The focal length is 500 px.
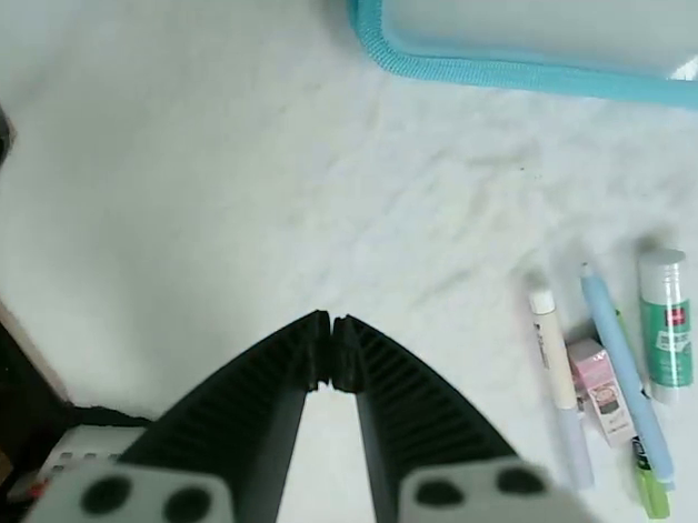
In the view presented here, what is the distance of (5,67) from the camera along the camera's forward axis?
0.208 m

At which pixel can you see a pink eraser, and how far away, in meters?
(598, 391), 0.253 meters

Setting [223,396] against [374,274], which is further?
[374,274]

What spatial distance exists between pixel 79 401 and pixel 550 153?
0.849 feet

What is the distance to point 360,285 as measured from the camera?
0.242 m

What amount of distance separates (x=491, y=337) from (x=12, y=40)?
0.820ft

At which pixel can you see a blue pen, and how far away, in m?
(617, 365), 0.250 m

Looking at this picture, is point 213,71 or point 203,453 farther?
point 213,71

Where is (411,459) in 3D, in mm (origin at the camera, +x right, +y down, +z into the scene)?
(11, 34, 85)

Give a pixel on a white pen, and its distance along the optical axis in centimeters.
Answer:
(550, 365), 25.0 centimeters

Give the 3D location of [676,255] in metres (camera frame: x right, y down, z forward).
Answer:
(0.154, -0.003, 0.234)

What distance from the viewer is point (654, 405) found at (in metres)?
0.270

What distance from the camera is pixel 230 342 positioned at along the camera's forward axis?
249 mm

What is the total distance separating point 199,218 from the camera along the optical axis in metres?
0.229

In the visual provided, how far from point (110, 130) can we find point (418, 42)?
13.6cm

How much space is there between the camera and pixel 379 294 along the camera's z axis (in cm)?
24.4

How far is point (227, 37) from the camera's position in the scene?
0.678ft

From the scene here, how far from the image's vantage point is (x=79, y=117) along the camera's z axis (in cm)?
21.5

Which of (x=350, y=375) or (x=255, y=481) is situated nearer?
(x=255, y=481)

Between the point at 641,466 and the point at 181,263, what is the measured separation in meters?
0.268

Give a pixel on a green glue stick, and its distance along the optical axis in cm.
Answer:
[665,328], 24.2 cm
